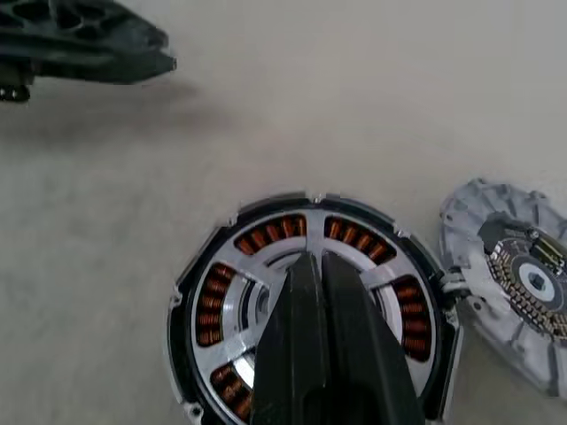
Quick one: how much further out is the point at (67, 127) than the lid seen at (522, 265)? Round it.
5 cm farther.
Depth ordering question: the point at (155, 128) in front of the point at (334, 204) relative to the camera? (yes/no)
No.
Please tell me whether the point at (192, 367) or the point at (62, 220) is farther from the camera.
The point at (62, 220) is farther.
